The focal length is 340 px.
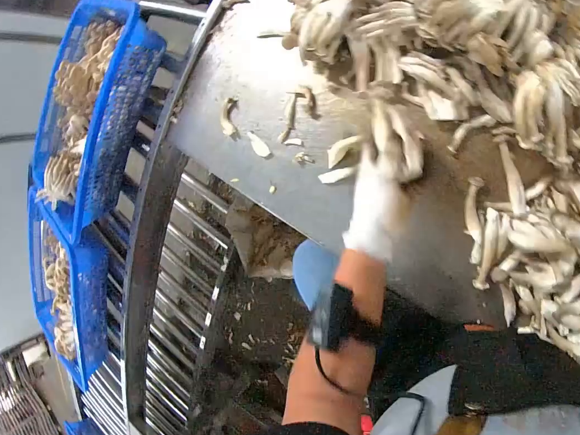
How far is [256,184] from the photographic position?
2.065 ft

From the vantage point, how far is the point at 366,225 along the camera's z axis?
0.382 m

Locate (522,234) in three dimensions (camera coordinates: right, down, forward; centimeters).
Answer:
(31.5, 1.8, 38.7)

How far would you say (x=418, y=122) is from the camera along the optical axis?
1.566 ft

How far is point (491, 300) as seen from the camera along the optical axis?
43.8cm

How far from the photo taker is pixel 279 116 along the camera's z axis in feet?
1.914

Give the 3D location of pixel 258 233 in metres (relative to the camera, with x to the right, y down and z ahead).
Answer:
(-0.103, 0.050, 1.110)

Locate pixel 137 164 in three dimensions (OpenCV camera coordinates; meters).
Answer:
(-0.397, -0.138, 0.802)

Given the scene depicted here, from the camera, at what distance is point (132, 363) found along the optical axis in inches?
39.68

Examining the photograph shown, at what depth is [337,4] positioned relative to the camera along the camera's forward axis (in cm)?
42.6

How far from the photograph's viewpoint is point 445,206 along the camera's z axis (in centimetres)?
46.8

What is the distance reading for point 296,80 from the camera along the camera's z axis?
1.841 ft
